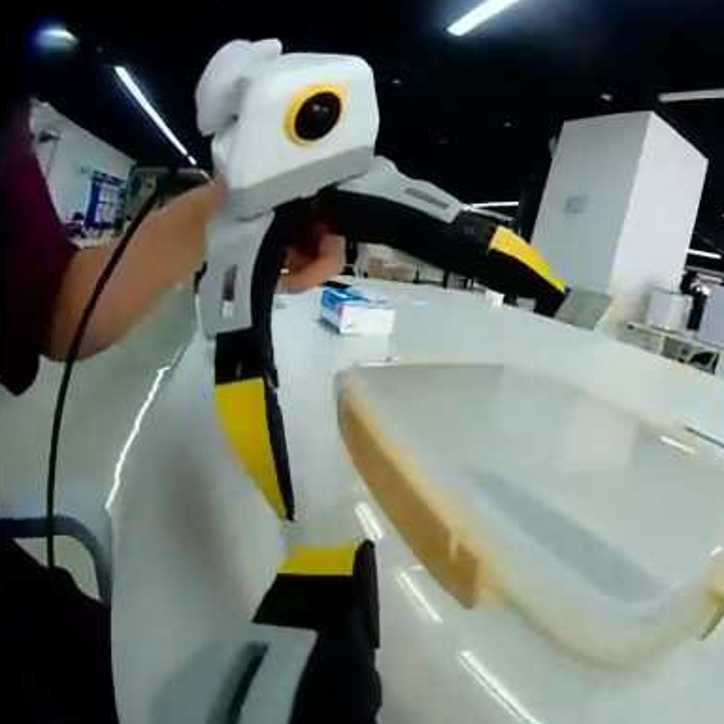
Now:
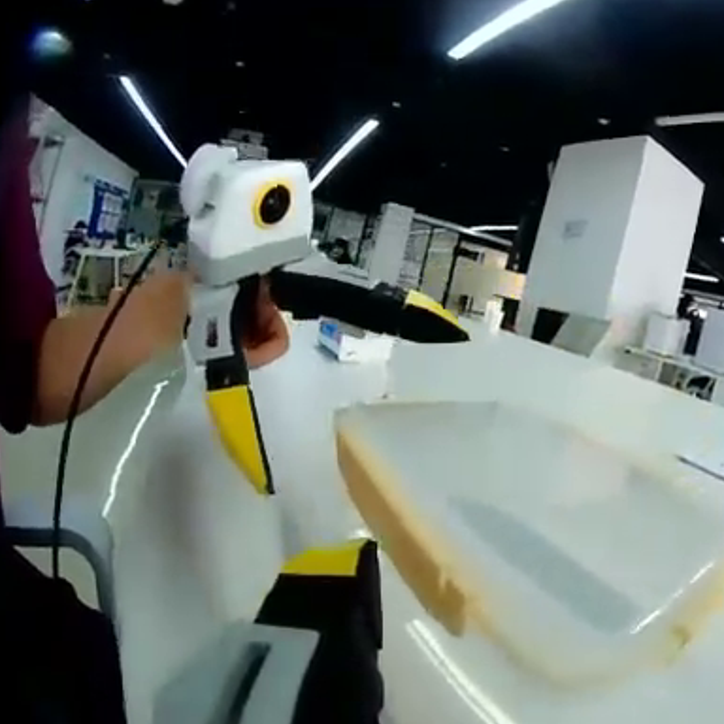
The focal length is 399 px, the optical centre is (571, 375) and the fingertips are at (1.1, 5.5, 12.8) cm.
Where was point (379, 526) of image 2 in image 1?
[385, 492]
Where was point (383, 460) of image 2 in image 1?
[389, 422]
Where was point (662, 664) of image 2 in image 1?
[695, 633]
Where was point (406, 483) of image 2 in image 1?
[414, 445]
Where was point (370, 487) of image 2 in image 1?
[375, 450]
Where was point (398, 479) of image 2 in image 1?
[406, 441]
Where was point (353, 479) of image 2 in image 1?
[356, 443]
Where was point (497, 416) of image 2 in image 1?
[504, 380]
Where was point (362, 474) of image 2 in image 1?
[367, 436]
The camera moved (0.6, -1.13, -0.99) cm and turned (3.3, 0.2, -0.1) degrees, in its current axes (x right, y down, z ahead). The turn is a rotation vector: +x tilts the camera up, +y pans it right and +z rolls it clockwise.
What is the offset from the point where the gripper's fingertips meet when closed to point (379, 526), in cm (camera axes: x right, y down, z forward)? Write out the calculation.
Match in image 1: (385, 492)
Lens distortion: too large to triangulate
Depth ≈ 13.4 cm
Right of the camera ≈ -7.4 cm
Down from the camera ≈ 5.9 cm
From the fingertips = (right, down, depth) - fingertips = (-7.4, 5.9, 13.4) - (1.1, 5.5, 12.8) = (-8.5, 0.4, 0.6) cm
Between the fingers? no
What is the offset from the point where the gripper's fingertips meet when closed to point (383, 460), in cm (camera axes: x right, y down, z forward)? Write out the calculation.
Match in image 1: (389, 422)
Lens distortion: too large to triangulate
Depth ≈ 15.0 cm
Right of the camera ≈ -7.8 cm
Down from the camera ≈ 3.6 cm
From the fingertips = (right, down, depth) - fingertips = (-7.8, 3.6, 15.0) - (1.1, 5.5, 12.8) = (-8.9, -1.9, 2.2) cm
Between the fingers? no
